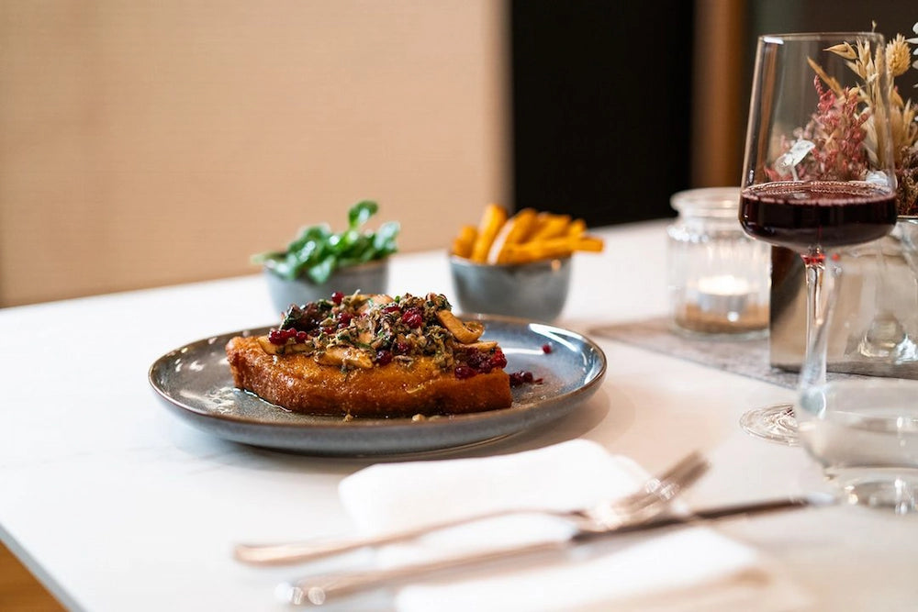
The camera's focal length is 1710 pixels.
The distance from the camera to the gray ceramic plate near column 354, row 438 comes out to 87.3 cm.
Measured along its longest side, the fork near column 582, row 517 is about 21.9 cm.
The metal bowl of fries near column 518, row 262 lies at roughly 118.6 cm from the camera.
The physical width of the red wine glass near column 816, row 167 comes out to 7.9 cm.
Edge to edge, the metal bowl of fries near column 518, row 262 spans 10.6 cm.
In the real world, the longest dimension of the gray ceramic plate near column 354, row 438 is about 23.4 cm.
